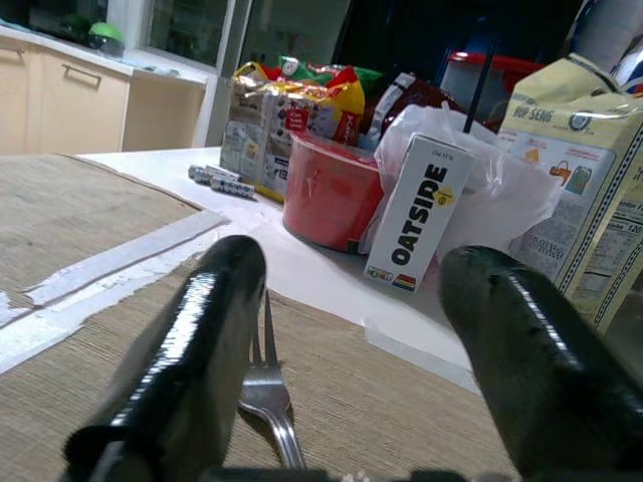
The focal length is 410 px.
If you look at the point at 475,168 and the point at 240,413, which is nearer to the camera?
the point at 240,413

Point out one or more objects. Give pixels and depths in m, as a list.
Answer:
- metal fork (268, 397): 0.167 m

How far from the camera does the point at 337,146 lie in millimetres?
377

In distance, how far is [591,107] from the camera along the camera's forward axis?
31.7cm

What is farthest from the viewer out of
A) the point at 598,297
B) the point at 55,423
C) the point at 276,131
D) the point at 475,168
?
the point at 276,131

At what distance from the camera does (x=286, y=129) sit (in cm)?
43.9

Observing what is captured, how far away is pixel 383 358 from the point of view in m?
0.222

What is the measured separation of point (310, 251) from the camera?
347mm

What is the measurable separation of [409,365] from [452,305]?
0.137 metres

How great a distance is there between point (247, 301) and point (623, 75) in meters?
0.432

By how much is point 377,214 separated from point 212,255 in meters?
0.260

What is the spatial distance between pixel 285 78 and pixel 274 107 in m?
0.071

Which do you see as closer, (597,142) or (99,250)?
(99,250)

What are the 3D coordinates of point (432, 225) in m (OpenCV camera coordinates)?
(0.081, -0.006, 0.303)

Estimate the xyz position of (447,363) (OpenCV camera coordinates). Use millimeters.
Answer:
(73, 77, 239)

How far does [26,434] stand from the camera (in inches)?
4.86

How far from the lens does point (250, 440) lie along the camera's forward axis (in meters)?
0.146

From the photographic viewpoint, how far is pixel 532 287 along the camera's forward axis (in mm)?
73
